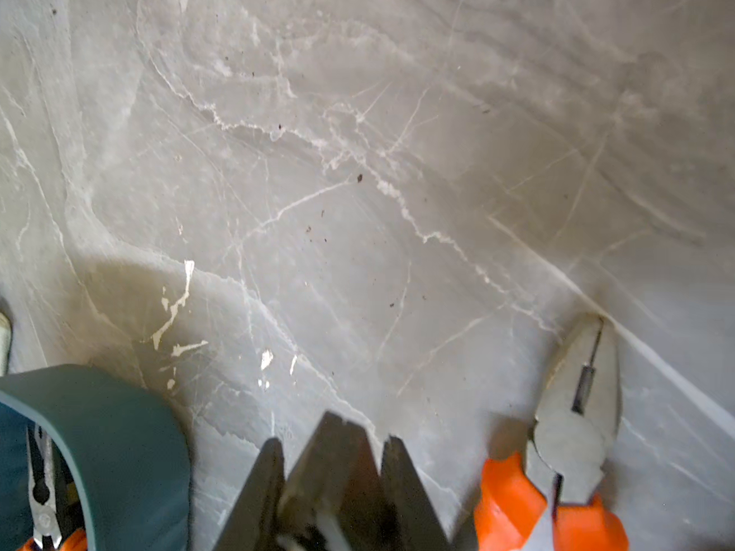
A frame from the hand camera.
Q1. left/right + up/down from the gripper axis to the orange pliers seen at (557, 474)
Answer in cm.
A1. Right 7.9 cm / down 3.6 cm

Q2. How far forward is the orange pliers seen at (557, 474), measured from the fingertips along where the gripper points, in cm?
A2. Approx. 2.2 cm

